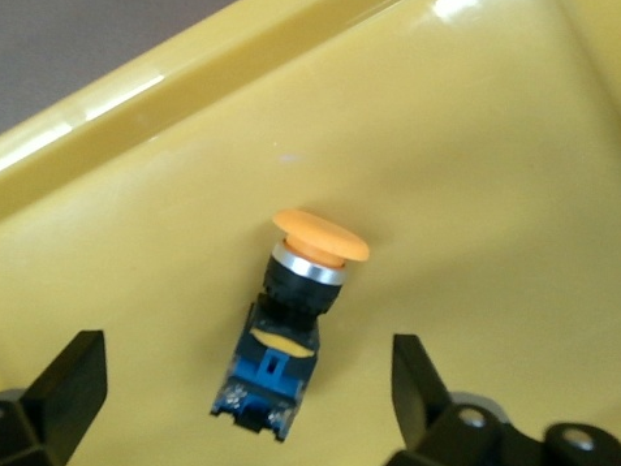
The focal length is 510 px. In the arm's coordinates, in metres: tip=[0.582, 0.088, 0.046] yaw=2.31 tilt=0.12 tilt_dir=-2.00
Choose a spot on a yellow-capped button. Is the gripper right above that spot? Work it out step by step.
Yellow-capped button: pixel (293, 324)
Going straight down, the gripper lands at: (258, 335)
Offset right in the image ≈ 0.012 m
Offset up in the image ≈ 0.003 m
Image right, in the arm's axes = (cos(yaw), sin(yaw)) = (cos(2.31), sin(2.31)) = (-0.674, 0.739)
Image up, in the arm's axes = (-sin(yaw), cos(yaw)) = (-0.739, -0.674)
Move = offset right × image right + offset up × image up = 0.012 × (-0.674, 0.739) + 0.003 × (-0.739, -0.674) = (-0.010, 0.007) m
Target = tip + move = (0.582, 0.088) + (-0.010, 0.007) = (0.572, 0.095) m
Length of the move = √((-0.010)² + 0.007²) = 0.012 m
Lined up (within 0.02 m)? 0.012 < 0.02, so yes
